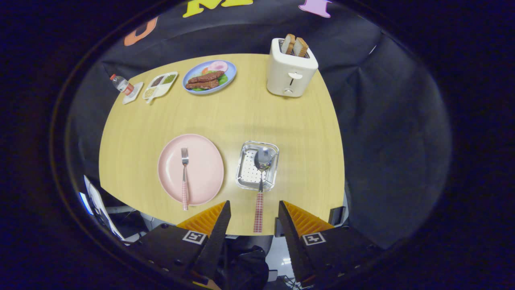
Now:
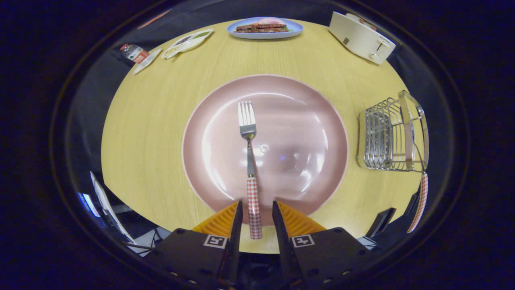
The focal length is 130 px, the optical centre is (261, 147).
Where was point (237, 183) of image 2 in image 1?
[181, 183]
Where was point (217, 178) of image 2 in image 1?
[173, 181]
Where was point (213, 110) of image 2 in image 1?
[171, 149]
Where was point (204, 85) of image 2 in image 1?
[168, 132]
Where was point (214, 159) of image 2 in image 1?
[172, 172]
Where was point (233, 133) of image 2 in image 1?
[179, 161]
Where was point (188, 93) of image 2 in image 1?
[160, 135]
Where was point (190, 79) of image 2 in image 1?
[162, 125]
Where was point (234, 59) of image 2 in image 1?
[184, 114]
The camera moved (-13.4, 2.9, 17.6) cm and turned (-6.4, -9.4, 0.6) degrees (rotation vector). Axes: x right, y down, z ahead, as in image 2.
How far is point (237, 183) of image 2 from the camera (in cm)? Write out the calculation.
Same point in image 1: (181, 183)
Lens distortion: too large to triangulate
Depth ~ 15.1 cm
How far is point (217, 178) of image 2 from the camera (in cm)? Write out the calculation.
Same point in image 1: (173, 181)
Lens distortion: too large to triangulate
Depth ~ 15.1 cm
